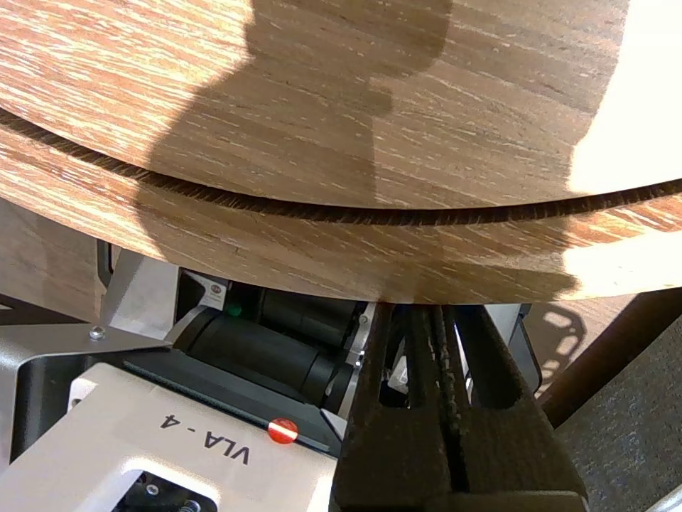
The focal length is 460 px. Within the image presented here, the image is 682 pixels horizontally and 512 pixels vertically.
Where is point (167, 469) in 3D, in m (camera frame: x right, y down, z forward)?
(-0.110, 0.136, 0.296)

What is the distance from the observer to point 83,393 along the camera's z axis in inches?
13.12

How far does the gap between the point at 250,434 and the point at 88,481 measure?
10.3 cm

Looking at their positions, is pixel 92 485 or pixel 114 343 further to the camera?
pixel 114 343

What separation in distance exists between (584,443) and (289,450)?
1.825ft

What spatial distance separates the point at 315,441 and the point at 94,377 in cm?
16.7

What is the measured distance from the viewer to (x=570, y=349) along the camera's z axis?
79.7 centimetres

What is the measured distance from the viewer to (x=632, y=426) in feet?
1.959

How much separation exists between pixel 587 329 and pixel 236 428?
0.667m

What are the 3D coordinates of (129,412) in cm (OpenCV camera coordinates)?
(-14.4, 10.8, 32.1)

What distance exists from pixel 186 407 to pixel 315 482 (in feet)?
0.359

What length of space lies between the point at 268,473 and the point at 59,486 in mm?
118

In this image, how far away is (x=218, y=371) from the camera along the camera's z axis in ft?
1.261

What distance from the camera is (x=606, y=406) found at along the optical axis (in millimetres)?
677

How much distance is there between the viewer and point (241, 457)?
314 millimetres

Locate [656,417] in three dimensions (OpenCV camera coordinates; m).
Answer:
(0.405, 0.207, 0.559)

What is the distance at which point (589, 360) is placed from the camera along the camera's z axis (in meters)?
0.784

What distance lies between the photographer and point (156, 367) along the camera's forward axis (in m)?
0.367

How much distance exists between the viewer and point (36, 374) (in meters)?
0.340

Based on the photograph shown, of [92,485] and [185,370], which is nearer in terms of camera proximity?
[92,485]
